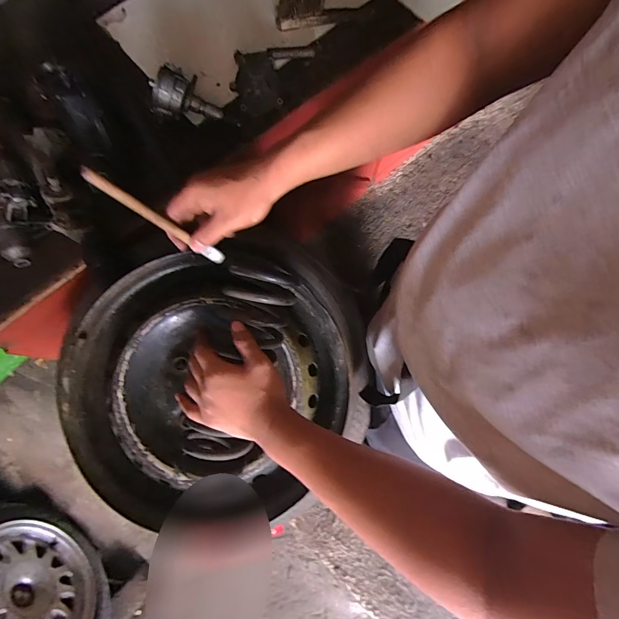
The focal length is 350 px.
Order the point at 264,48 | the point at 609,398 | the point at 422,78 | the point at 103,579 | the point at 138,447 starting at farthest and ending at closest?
the point at 103,579 → the point at 264,48 → the point at 138,447 → the point at 422,78 → the point at 609,398

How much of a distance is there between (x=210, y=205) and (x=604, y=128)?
306 mm

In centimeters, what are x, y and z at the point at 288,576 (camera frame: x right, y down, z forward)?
(-7.4, 92.8, 120.7)

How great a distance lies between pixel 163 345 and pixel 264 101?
525mm

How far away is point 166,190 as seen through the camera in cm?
67.4

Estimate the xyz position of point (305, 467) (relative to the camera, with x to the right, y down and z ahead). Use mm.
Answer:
(-4, 145, 319)

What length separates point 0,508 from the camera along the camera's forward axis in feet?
3.490

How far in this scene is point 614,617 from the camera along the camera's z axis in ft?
0.550

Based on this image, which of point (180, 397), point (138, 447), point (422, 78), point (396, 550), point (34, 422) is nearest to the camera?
point (396, 550)

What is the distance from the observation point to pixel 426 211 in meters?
1.375

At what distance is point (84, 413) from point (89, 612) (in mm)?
1001

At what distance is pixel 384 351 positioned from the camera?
432 mm

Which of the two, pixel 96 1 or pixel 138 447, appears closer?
pixel 138 447

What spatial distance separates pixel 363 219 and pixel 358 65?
640 mm

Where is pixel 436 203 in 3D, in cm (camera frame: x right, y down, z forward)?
(50.5, -42.1, 138.2)

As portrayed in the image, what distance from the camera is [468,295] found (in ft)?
0.871

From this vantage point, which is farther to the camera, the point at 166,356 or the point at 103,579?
the point at 103,579

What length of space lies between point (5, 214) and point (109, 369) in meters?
0.363

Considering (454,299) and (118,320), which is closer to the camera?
(454,299)

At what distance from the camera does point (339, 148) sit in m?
0.346

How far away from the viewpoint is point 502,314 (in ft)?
0.784

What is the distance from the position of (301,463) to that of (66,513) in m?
1.380

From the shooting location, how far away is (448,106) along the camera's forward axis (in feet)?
1.059
